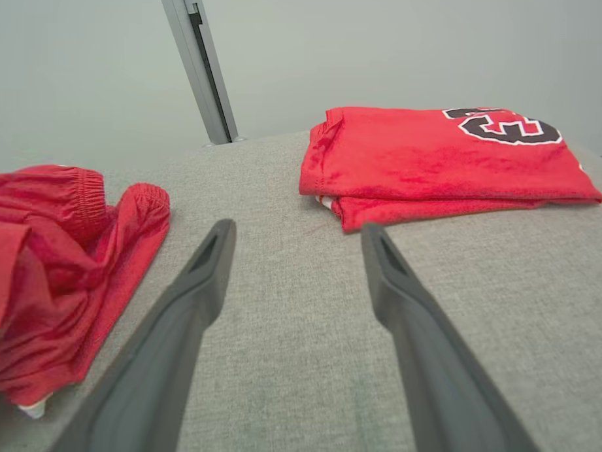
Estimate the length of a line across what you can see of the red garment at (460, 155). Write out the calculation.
Physical size ≈ 21.0 cm
Edges: (301, 174), (565, 144)
Apparent size = √((565 - 301)² + (174 - 144)²) = 266 px
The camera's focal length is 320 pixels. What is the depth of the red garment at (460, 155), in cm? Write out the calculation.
Distance from the camera = focal length · physical size / apparent size = 320 · 21.0 / 266 = 25.3 cm
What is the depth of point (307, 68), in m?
0.613
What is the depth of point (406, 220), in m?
0.229
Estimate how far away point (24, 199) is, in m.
0.189
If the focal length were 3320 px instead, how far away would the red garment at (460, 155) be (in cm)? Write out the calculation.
Distance from the camera = focal length · physical size / apparent size = 3320 · 21.0 / 266 = 262.1 cm
